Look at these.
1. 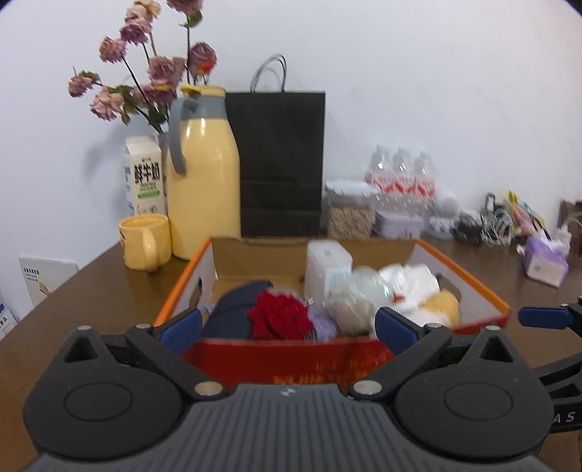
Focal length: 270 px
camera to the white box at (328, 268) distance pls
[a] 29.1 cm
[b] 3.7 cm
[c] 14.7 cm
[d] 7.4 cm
a
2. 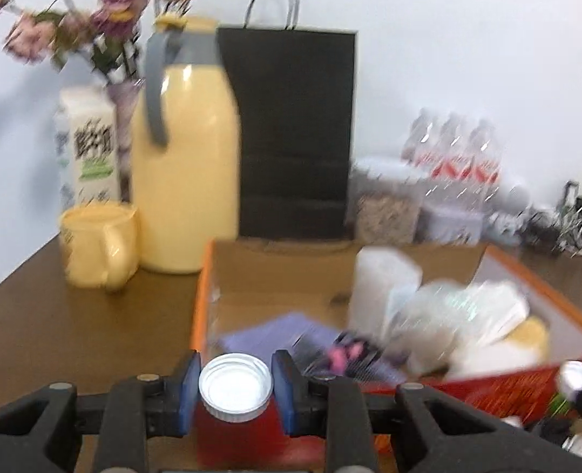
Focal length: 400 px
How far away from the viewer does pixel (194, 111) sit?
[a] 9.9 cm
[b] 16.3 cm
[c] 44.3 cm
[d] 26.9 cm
c
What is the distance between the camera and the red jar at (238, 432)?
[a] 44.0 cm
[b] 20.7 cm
b
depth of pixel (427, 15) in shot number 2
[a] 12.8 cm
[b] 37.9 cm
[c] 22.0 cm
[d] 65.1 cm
d
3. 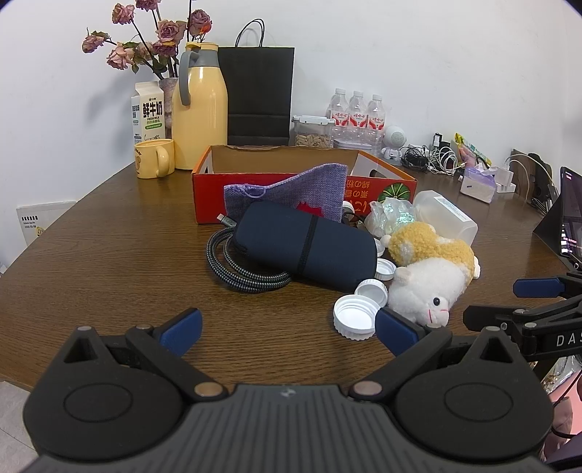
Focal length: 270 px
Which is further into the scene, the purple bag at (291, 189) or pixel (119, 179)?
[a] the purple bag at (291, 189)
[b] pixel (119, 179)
b
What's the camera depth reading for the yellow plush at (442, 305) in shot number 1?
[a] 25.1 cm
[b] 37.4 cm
a
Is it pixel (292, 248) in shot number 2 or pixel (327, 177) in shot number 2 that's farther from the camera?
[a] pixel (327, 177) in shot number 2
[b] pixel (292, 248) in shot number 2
a
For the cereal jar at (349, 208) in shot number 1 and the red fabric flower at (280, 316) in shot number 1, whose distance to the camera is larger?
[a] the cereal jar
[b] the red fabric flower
a
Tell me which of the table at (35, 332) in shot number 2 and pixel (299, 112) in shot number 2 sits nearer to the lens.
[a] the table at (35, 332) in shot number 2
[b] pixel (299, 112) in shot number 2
a
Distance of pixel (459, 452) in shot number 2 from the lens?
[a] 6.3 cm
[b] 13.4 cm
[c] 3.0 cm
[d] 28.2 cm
a
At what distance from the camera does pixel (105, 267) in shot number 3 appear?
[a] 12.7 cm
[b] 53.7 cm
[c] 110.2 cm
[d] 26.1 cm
d
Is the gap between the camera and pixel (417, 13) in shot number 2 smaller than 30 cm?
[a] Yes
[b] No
b
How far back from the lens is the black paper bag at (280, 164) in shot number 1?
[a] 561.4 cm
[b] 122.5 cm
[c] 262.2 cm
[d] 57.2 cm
d
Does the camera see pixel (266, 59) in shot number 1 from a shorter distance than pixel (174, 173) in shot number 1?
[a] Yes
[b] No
b
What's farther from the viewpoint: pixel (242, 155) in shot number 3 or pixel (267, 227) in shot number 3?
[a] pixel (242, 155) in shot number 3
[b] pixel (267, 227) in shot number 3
a
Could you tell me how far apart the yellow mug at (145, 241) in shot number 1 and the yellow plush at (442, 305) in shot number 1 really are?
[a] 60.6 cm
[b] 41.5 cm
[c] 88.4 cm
b
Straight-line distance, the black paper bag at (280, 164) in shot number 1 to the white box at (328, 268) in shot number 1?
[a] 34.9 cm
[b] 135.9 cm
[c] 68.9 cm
a
